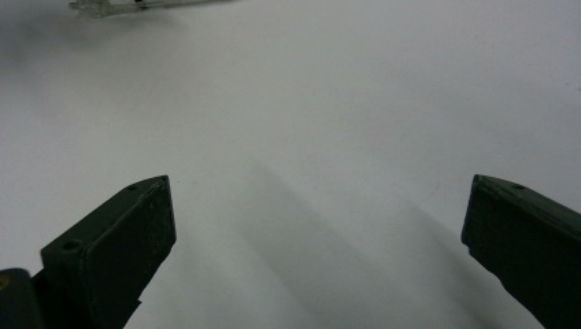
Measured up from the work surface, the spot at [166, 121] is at 0 in.
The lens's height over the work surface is 5 in.
